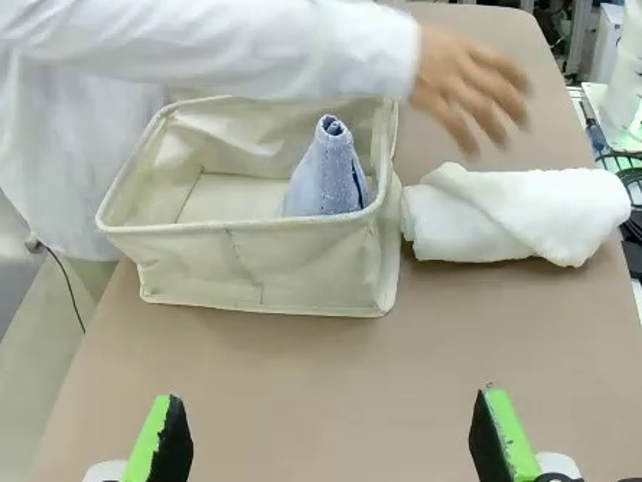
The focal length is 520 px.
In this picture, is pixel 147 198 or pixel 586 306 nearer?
pixel 586 306

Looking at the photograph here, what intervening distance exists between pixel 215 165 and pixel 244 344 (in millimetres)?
260

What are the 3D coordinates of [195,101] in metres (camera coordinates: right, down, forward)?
(-0.151, -0.170, 0.609)

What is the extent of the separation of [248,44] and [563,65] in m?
2.626

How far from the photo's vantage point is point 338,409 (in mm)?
455

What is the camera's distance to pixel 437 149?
68.3cm

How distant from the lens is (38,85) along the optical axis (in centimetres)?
52.3

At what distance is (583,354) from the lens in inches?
18.14

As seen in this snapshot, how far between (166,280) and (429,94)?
319 mm

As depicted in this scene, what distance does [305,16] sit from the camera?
0.410 m

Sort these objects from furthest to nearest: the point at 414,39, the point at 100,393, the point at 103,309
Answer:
the point at 103,309 → the point at 100,393 → the point at 414,39

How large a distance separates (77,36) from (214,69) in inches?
4.95

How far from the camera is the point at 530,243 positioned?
50.4 centimetres

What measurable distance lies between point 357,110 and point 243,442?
0.375 metres

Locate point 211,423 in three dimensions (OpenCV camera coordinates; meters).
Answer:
(-0.101, 0.167, 0.454)

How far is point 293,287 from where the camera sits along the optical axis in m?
0.501

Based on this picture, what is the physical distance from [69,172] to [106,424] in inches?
12.60

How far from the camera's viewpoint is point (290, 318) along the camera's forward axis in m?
0.526

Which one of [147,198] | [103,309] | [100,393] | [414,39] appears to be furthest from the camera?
[147,198]

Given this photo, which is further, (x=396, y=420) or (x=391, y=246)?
(x=391, y=246)

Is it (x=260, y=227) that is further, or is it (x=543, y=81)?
(x=543, y=81)

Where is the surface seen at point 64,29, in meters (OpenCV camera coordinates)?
(-0.219, -0.184, 0.388)

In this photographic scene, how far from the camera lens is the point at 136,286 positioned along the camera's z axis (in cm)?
57.4
